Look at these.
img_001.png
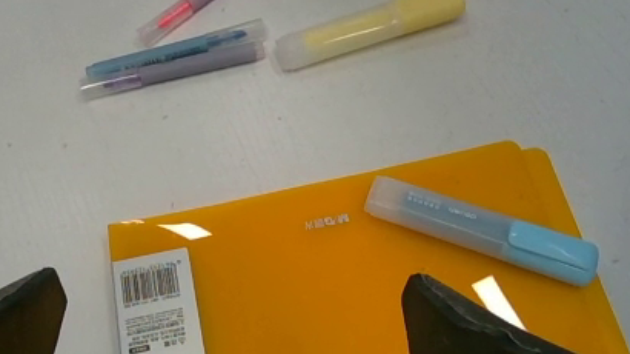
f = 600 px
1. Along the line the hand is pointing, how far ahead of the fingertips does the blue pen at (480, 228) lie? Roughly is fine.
Roughly 11 centimetres.
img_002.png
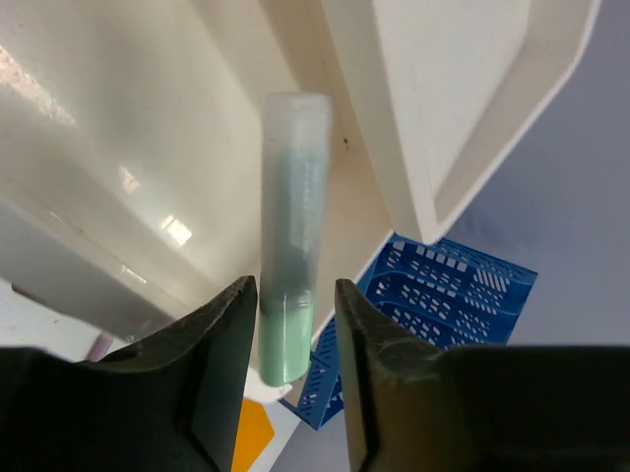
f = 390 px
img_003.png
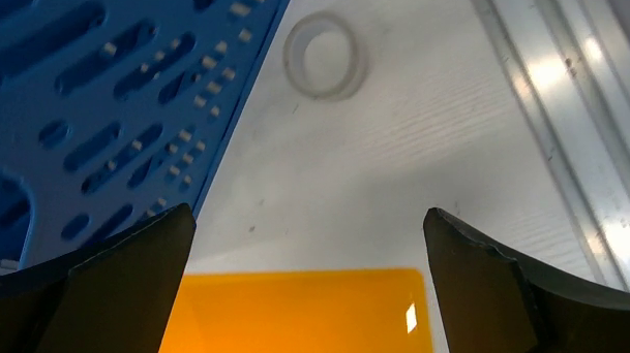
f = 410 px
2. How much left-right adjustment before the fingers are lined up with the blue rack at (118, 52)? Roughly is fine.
For the blue rack at (118, 52): 9 centimetres to the left.
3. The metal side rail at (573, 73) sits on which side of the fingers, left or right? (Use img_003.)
The answer is right.
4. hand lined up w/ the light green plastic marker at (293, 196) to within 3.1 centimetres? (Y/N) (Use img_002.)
N
